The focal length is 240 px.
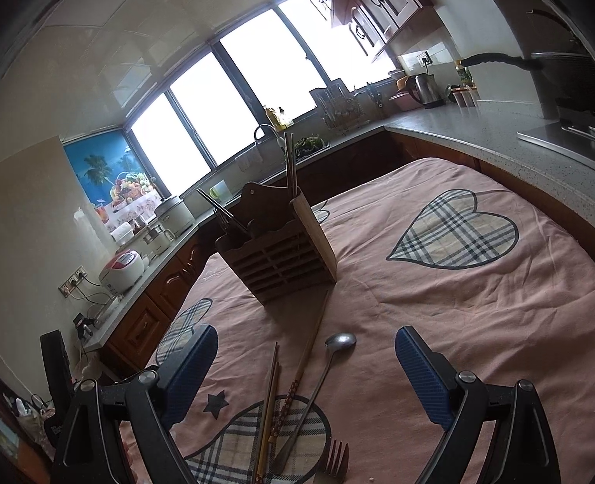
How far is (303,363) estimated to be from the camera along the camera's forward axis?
0.25 m

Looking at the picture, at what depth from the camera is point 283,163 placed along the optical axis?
5.716 ft

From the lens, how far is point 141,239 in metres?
1.54

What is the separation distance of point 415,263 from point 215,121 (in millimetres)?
2271

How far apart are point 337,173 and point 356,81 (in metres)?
1.04

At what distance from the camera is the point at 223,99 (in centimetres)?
187.2

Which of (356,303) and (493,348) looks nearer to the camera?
(493,348)

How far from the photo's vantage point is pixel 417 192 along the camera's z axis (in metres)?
0.44

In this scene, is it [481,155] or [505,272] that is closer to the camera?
[505,272]

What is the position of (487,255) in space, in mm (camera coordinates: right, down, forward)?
(223, 11, 216)

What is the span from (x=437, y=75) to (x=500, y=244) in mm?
1429

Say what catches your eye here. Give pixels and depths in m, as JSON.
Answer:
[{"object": "wooden utensil holder", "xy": [278, 262], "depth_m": 0.354}, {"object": "long wooden chopstick", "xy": [313, 336], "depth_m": 0.276}, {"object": "fork", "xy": [335, 458], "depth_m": 0.135}, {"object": "metal spoon", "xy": [331, 355], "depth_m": 0.236}]

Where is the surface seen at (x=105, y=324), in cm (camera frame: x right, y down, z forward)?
(-93.6, 37.2, 83.1)

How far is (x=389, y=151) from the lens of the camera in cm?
123.7

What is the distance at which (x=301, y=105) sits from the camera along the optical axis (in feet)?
5.99

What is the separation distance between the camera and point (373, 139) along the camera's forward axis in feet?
4.02

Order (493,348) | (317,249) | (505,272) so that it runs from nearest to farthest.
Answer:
(493,348), (505,272), (317,249)

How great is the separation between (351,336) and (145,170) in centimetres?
274.2
